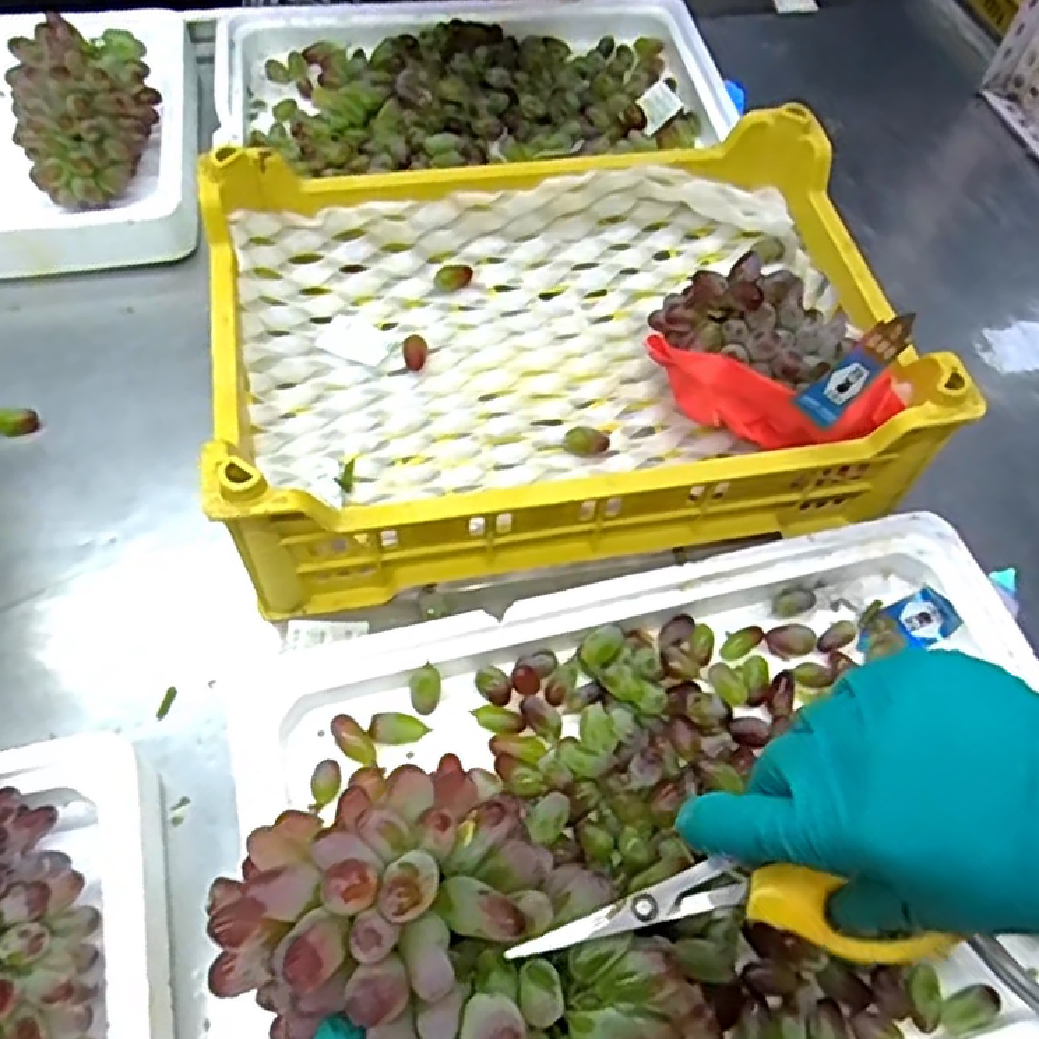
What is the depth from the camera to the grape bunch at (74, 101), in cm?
70.8
